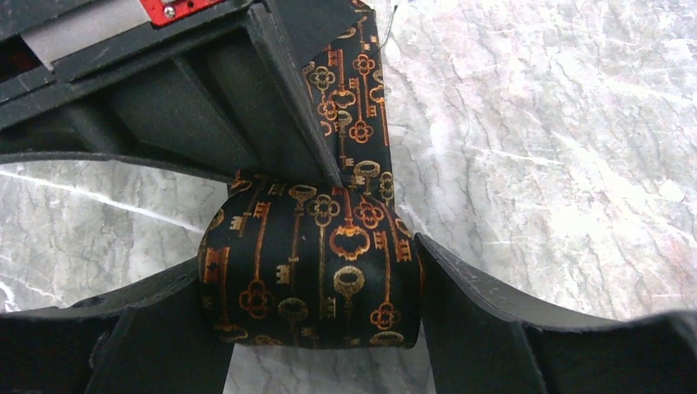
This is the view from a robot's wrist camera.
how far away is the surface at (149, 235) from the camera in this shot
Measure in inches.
6.3 inches
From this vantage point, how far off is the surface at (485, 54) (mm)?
177 millimeters
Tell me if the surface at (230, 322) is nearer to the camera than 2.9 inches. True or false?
false
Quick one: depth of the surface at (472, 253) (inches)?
6.0 inches
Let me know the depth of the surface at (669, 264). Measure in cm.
15.0 centimeters
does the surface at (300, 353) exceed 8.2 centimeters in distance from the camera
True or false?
true
